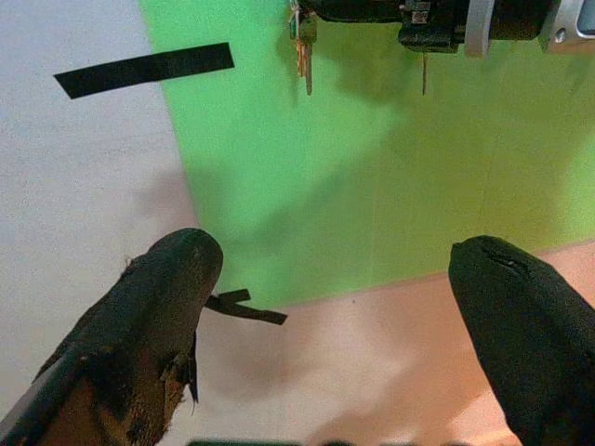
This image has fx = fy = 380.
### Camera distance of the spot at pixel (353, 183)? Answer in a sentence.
It's about 0.334 meters away.

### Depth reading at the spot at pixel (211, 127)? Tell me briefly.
Approximately 0.280 meters.

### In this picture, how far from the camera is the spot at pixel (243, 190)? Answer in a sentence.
The camera is 0.313 meters from the spot at pixel (243, 190).

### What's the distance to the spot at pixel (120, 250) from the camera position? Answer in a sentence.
Its depth is about 0.319 meters.

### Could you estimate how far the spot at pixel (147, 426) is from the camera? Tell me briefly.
About 0.067 meters.

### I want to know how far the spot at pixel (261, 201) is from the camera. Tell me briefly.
Estimated at 0.322 meters.

